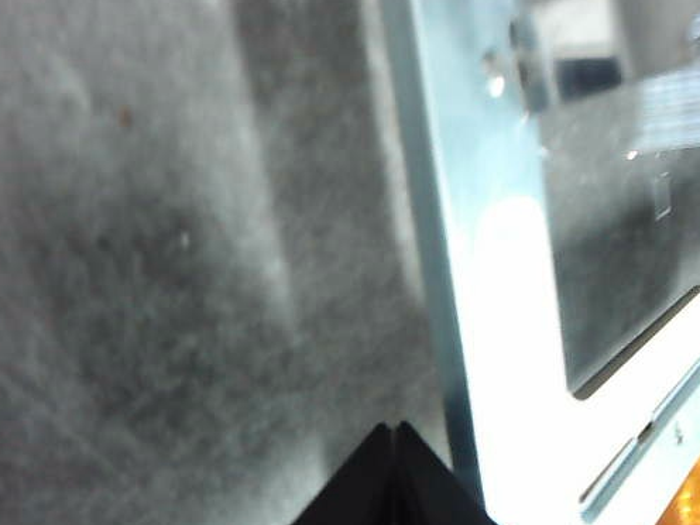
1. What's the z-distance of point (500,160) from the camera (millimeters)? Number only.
100
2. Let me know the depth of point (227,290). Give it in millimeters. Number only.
118
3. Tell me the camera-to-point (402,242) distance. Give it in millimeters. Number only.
151
